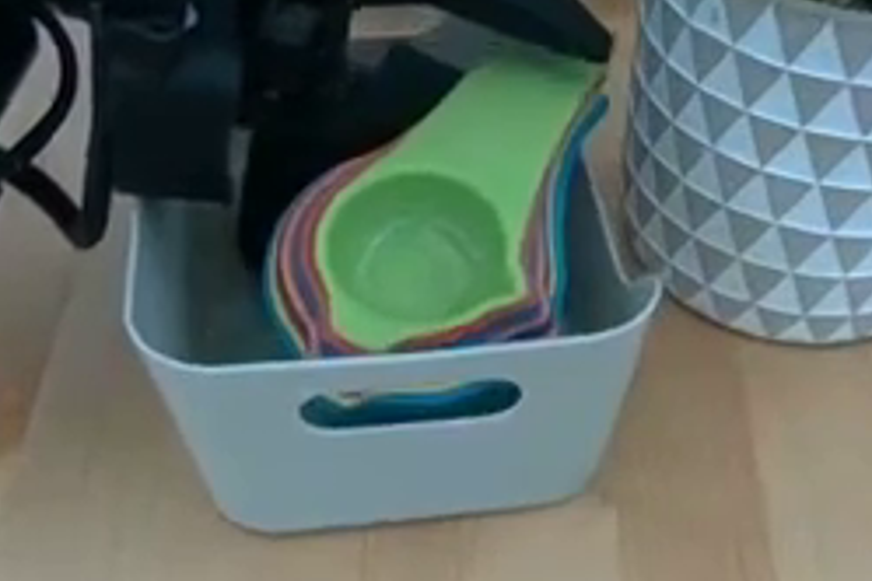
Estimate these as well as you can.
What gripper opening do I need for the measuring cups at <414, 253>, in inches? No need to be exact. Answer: Close to 3 inches.
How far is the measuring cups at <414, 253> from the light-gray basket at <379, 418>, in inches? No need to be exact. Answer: Roughly 2 inches in a straight line.
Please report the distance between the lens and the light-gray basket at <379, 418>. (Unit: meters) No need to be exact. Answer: It's 0.31 meters away.
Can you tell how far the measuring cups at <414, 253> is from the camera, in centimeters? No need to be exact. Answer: Somewhere near 31 centimeters.
